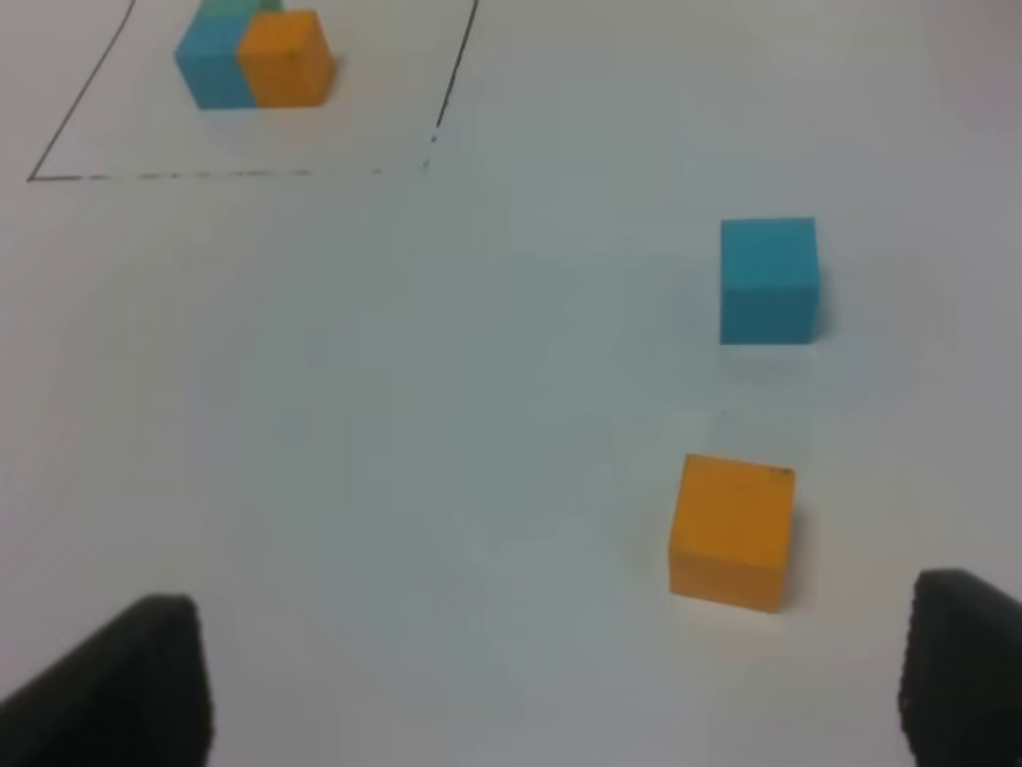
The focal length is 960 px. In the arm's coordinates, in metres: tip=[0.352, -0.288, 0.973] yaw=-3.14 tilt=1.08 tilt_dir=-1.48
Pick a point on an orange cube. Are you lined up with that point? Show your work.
Orange cube: pixel (732, 532)
Spot straight below the gripper: below the image
Offset right in the image: about 0.045 m
Offset up in the image: about 0.125 m
Image right, in the arm's axes = (cos(yaw), sin(yaw)) = (cos(-3.14), sin(-3.14)) = (-1.000, -0.002)
Image up, in the arm's axes = (-sin(yaw), cos(yaw)) = (0.002, -1.000)
Move = offset right * image right + offset up * image up = 0.045 * (-1.000, -0.002) + 0.125 * (0.002, -1.000) = (-0.045, -0.125) m
Target = tip + move = (0.352, -0.288) + (-0.045, -0.125) = (0.307, -0.413) m
Distance to move = sqrt((-0.045)^2 + (-0.125)^2) = 0.133 m
Lined up (within 0.02 m)? 0.133 >= 0.02, so no
